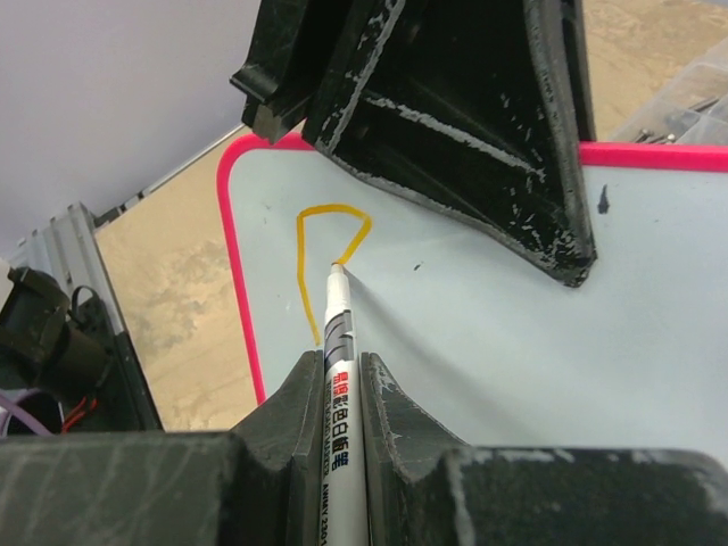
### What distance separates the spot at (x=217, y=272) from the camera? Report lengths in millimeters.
529 mm

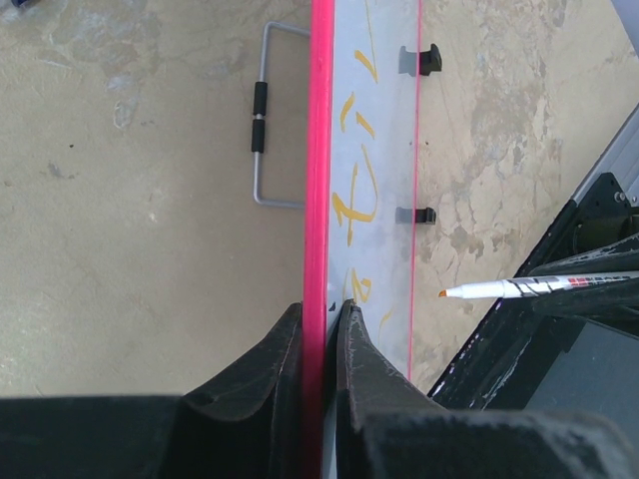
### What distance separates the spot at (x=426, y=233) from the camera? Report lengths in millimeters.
427 mm

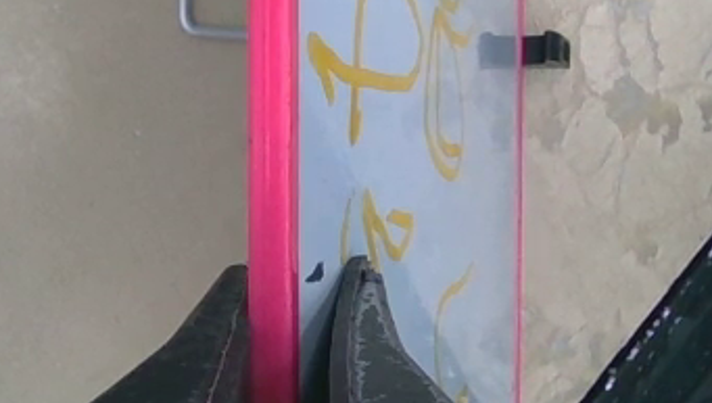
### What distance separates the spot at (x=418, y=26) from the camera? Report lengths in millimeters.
188 mm

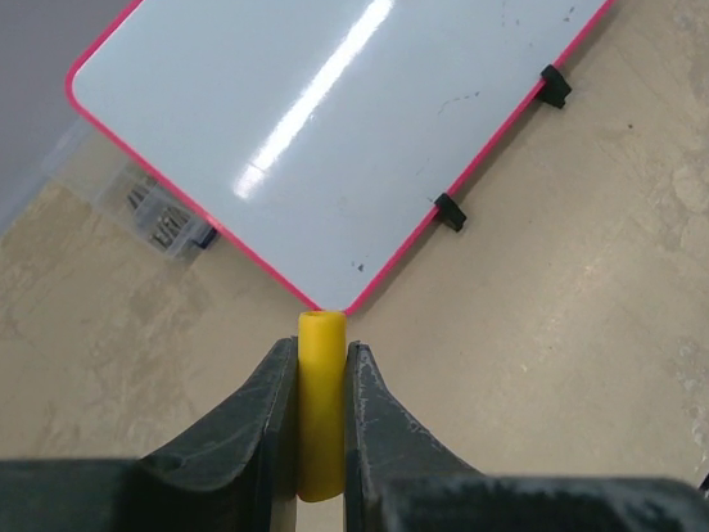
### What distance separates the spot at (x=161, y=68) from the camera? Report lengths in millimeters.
439 mm

